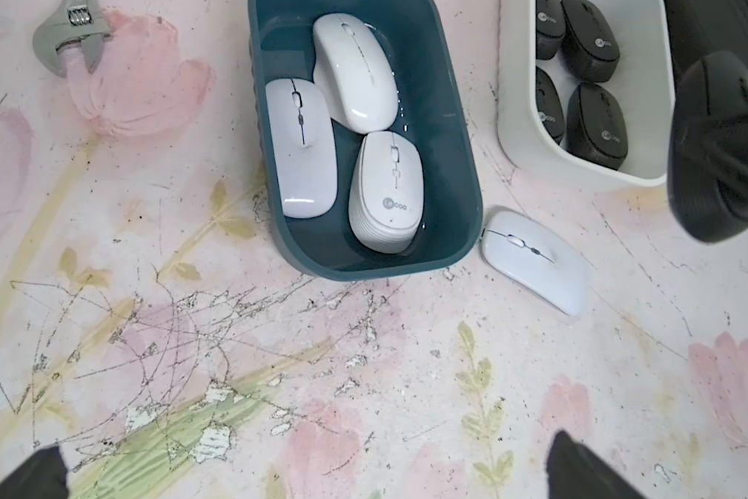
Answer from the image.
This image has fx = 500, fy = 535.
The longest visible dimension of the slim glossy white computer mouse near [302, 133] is 10.8 cm.
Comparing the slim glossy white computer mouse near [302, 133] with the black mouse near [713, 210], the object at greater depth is the slim glossy white computer mouse.
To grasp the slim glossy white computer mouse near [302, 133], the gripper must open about 4.9 cm.
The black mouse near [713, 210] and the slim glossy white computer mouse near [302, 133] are 26.2 cm apart.
